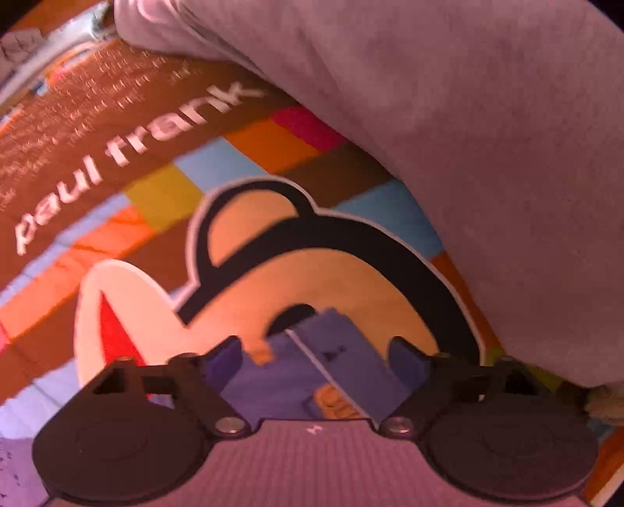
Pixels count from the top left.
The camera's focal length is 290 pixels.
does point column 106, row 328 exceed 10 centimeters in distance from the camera Yes
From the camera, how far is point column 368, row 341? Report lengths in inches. 7.3 inches
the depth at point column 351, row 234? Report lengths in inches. 9.4 inches
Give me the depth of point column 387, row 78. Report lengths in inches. 4.7 inches
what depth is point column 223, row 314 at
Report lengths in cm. 21.4 centimeters
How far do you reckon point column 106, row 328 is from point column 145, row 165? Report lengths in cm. 18.8 centimeters
